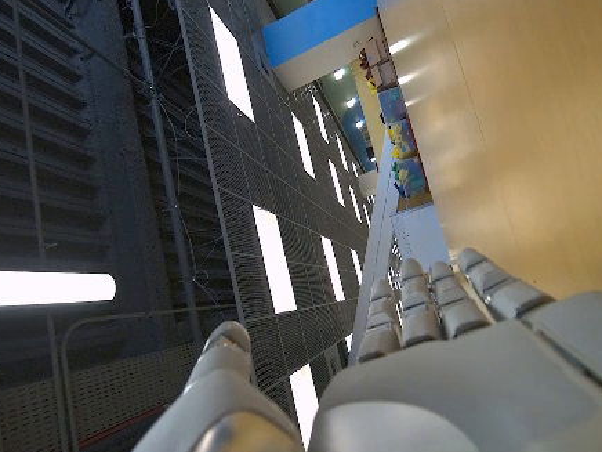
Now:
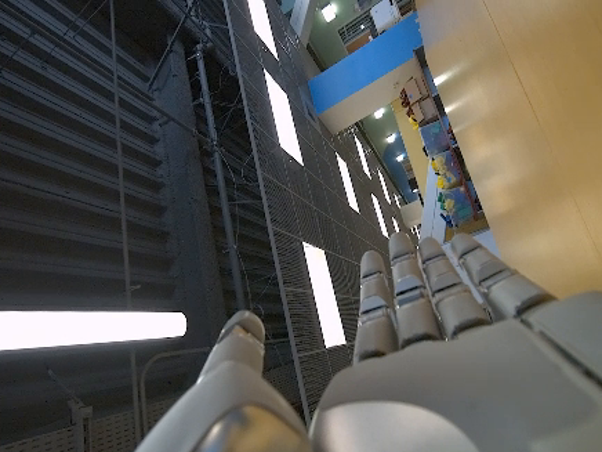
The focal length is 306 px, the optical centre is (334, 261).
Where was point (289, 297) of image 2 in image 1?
[237, 263]
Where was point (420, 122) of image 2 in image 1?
[378, 87]
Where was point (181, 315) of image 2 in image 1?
[108, 277]
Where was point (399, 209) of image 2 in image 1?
[357, 178]
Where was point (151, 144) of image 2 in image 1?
[72, 81]
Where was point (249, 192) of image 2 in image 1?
[193, 148]
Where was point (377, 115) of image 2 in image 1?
[337, 76]
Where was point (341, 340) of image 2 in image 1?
[292, 307]
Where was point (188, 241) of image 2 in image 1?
[120, 197]
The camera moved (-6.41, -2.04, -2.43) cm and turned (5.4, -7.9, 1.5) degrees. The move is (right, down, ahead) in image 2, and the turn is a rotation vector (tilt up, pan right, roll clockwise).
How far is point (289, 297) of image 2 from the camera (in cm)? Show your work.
Same point in image 1: (237, 263)
Lens distortion: small
Without the rotation = (237, 263) rotated by (-5.4, 7.9, -1.5) degrees = (282, 293)
Disparity in x = 282 - 289 = -7 px, too small to triangulate
Depth ≈ 285.2 cm
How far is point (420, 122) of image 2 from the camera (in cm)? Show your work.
Same point in image 1: (378, 87)
Lens distortion: small, but non-square pixels can throw off triangulation
Depth ≈ 478.4 cm
